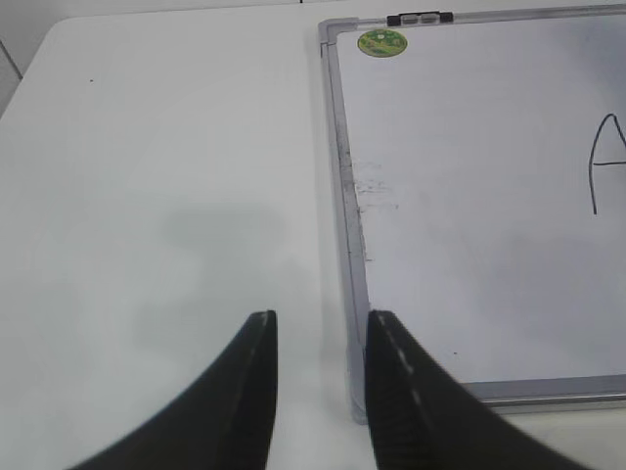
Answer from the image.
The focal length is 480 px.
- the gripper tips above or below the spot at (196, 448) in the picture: above
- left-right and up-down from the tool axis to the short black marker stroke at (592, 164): right: 23.6 centimetres; down: 3.3 centimetres
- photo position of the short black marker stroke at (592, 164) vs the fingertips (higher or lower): higher
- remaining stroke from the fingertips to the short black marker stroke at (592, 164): 30.7 centimetres
